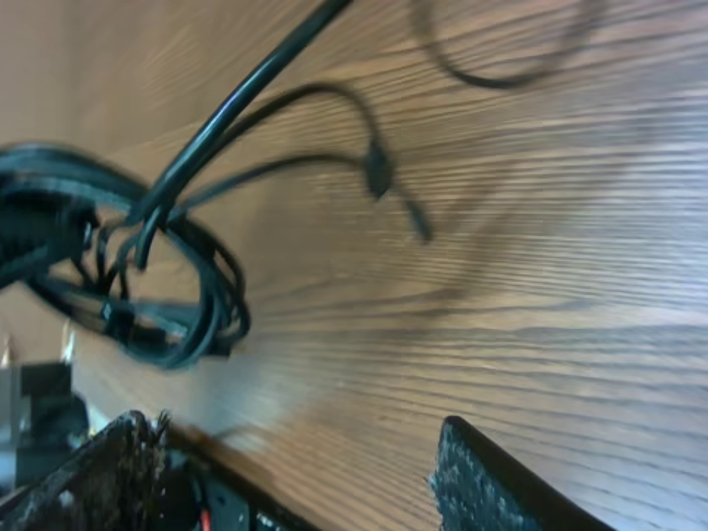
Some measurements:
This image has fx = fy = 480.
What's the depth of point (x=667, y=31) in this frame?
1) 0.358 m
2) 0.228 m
2)
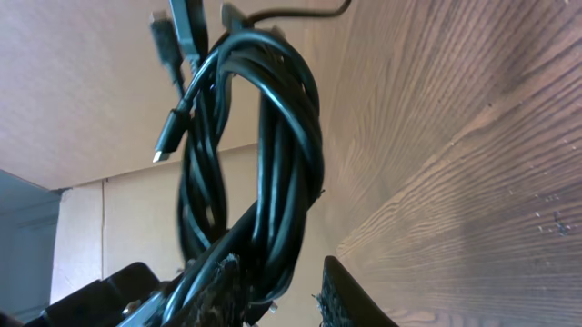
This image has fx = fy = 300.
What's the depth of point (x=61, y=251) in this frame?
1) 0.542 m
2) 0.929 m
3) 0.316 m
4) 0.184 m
2)
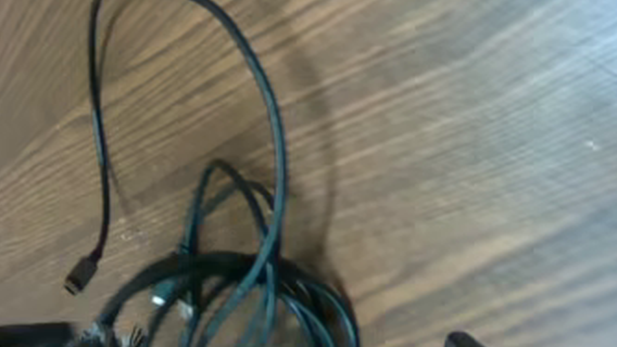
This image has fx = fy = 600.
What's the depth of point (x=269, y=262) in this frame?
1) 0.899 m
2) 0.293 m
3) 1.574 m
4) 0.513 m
2)
